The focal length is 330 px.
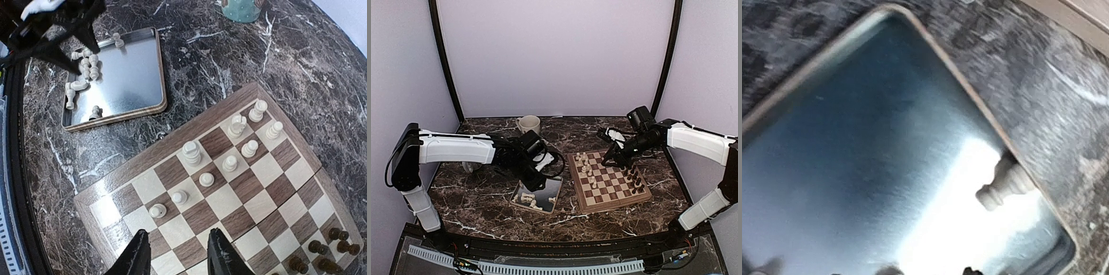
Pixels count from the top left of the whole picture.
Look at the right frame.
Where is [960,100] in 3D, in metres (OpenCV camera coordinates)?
(0.018, -0.019, 0.162)

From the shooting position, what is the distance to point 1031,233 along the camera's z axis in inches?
6.70

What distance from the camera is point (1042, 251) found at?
0.563ft

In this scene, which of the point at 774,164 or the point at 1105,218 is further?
the point at 1105,218

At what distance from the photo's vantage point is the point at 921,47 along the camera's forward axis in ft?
0.52

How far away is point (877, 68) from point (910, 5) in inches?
1.47

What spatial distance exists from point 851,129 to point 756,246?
86mm

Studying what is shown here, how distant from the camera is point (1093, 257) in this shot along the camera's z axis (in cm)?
17.7

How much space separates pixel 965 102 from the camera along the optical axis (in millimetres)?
162

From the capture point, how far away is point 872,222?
0.16 meters

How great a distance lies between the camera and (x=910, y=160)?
161 mm

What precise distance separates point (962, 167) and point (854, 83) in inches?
2.67

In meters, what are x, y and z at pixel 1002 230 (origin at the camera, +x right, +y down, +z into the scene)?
(0.042, 0.050, 0.168)

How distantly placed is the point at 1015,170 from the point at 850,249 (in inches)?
3.66

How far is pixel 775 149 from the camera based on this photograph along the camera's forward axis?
6.08 inches
